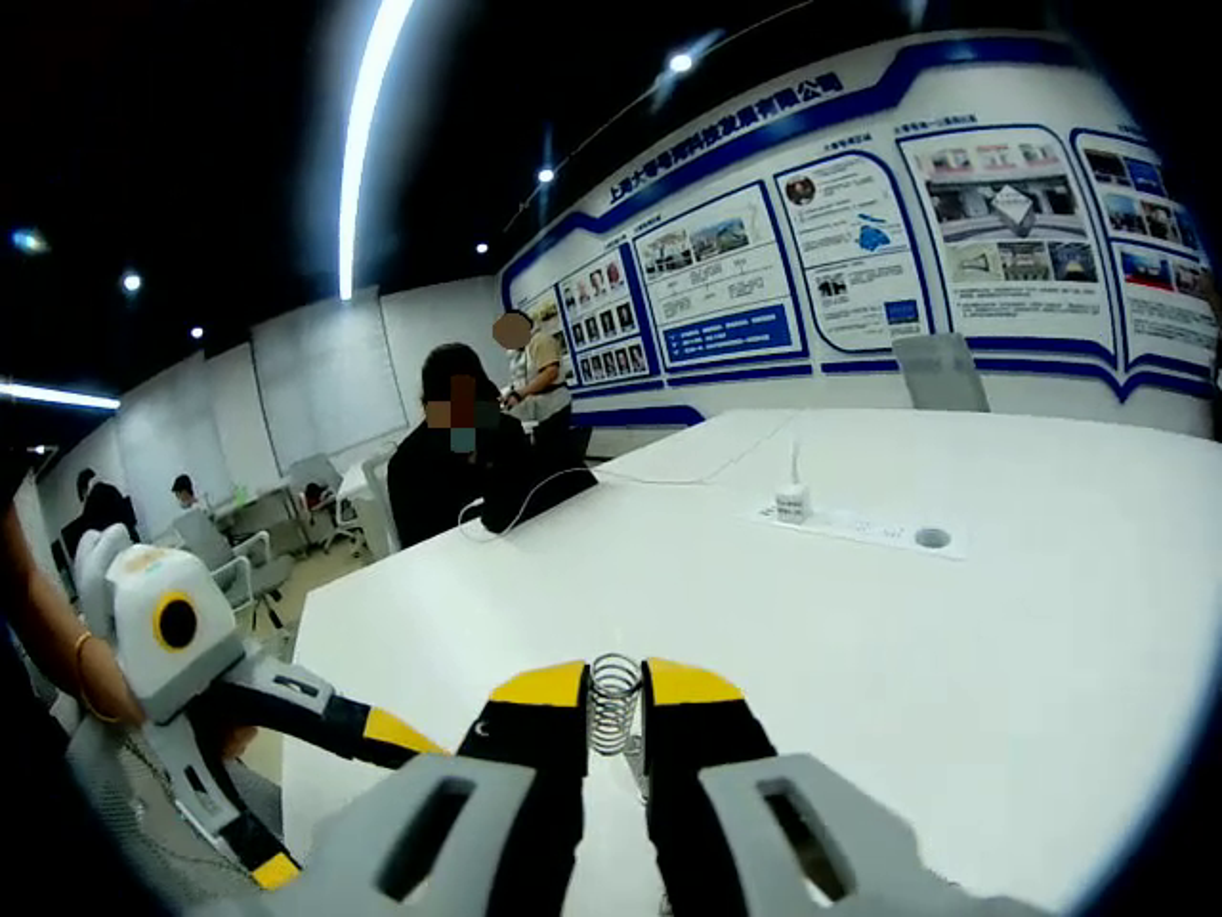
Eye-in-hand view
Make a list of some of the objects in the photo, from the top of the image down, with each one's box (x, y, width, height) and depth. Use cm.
- blue and white poster: [773, 153, 157, 200], 147.6 cm
- blue and white poster: [634, 181, 172, 190], 230.7 cm
- blue and white poster: [559, 248, 90, 138], 331.8 cm
- white window blind: [252, 290, 155, 182], 350.7 cm
- gray office chair: [894, 332, 95, 81], 97.7 cm
- white power adapter: [775, 436, 36, 89], 42.6 cm
- gray office chair: [363, 453, 38, 103], 117.6 cm
- gray office chair: [288, 455, 75, 97], 324.3 cm

